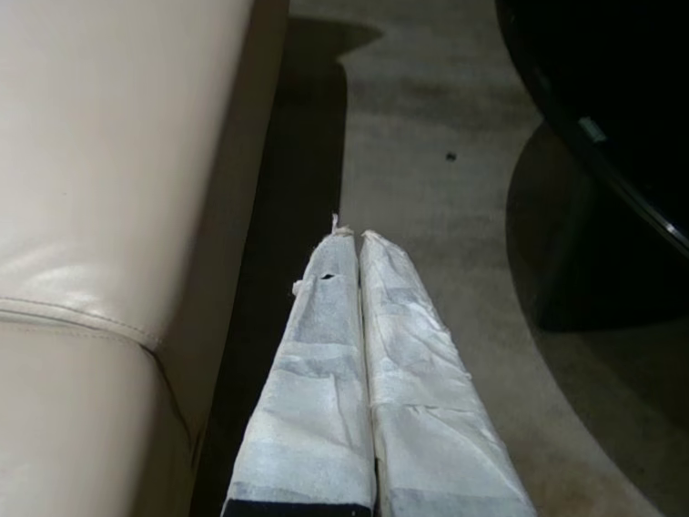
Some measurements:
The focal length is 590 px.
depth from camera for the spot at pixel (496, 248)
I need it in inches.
37.7
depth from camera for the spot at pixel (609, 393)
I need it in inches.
32.5
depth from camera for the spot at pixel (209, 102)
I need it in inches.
18.4
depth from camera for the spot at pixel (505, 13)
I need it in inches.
22.3
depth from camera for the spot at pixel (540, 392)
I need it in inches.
32.1
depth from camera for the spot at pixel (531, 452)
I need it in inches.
30.0
